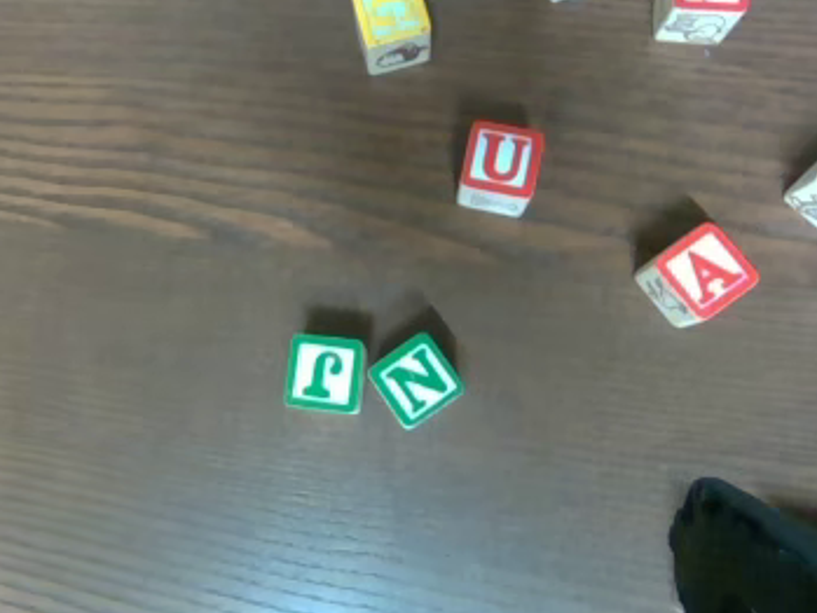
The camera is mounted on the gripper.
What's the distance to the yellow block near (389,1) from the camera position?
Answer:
34.4cm, roughly.
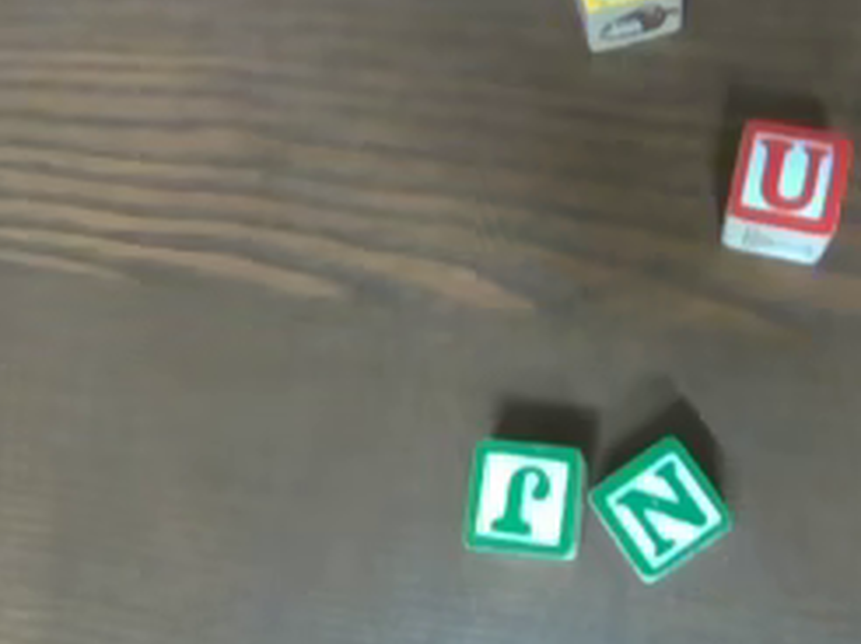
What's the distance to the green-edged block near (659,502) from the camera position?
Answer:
30.9cm, roughly.
